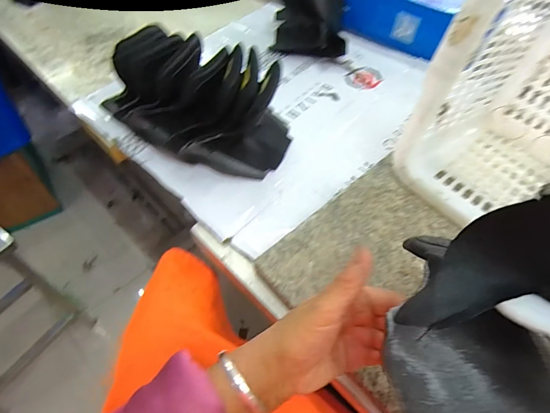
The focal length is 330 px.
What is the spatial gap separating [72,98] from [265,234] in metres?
0.422

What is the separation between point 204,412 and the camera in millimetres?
218

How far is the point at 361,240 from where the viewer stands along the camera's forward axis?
0.412 metres

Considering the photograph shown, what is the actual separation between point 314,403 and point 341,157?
33.7cm

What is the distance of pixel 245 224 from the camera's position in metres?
0.454

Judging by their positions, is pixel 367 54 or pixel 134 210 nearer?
pixel 367 54

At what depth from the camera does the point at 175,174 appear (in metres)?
0.482

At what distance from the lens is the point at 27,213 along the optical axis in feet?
3.703

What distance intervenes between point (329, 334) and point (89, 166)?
1.447 metres

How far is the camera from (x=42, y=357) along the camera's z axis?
0.955 m

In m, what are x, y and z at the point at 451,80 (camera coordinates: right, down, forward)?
(0.197, -0.141, 0.374)

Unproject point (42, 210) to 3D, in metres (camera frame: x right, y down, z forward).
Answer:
(-0.835, 0.015, 1.180)

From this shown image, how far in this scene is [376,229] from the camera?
16.58 inches

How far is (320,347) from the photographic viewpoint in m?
0.228

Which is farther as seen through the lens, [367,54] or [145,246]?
[145,246]

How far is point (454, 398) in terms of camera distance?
0.196m

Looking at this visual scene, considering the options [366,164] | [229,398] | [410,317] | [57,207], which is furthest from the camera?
[57,207]

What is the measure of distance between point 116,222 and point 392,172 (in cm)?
110.4

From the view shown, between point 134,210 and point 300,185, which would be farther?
point 134,210

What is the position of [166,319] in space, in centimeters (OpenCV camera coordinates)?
(-12.6, 13.2, 38.6)

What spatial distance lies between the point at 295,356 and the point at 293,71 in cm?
55.1

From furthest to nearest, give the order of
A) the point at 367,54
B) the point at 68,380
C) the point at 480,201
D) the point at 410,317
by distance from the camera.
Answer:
the point at 68,380 → the point at 367,54 → the point at 480,201 → the point at 410,317

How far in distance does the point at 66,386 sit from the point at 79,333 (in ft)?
0.489
